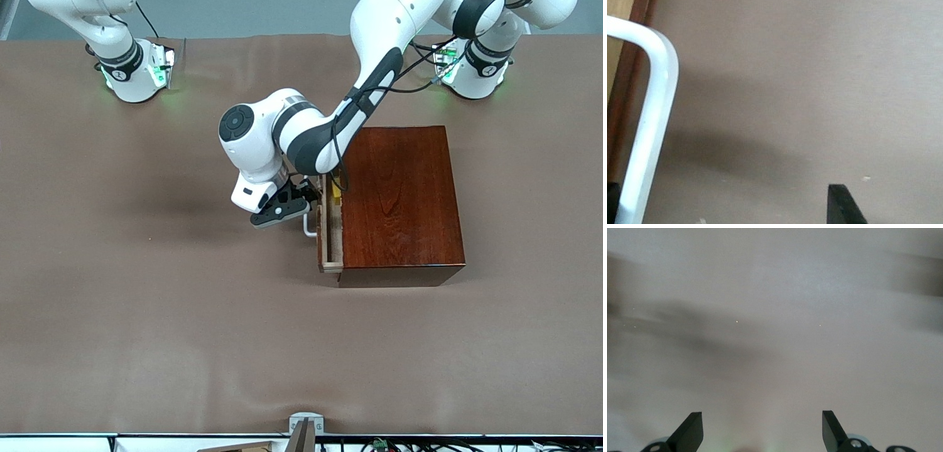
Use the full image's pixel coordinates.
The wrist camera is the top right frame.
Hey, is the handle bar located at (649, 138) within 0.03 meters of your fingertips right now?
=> No
